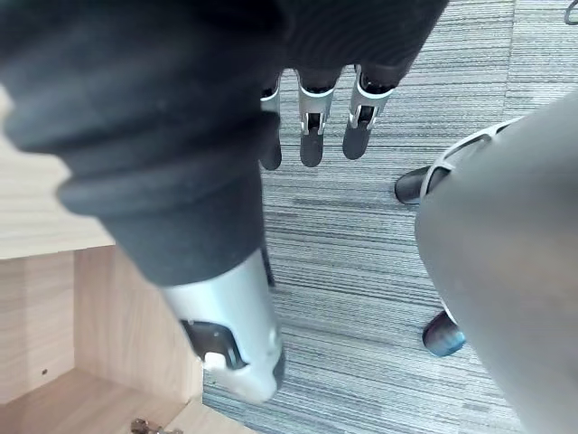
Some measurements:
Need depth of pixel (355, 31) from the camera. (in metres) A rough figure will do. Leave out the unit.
0.07

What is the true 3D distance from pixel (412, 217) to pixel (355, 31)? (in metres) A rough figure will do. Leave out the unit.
0.54

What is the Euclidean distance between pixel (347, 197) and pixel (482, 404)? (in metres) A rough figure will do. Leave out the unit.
0.49

